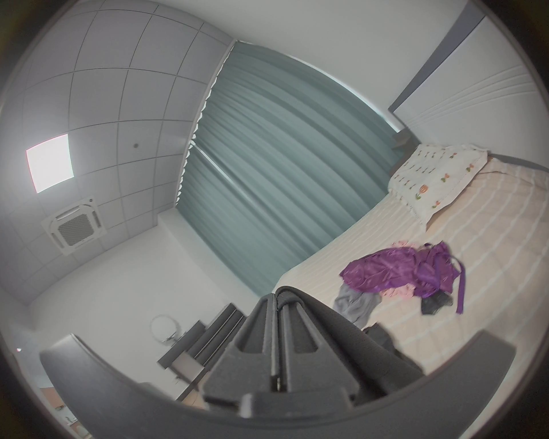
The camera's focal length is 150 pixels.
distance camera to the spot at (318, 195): 1.6 metres.
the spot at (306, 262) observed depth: 1.5 metres.
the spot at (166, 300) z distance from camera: 2.1 metres.
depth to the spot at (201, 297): 2.5 metres.
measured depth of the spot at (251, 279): 2.7 metres.
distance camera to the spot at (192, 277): 2.6 metres.
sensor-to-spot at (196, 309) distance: 2.3 metres.
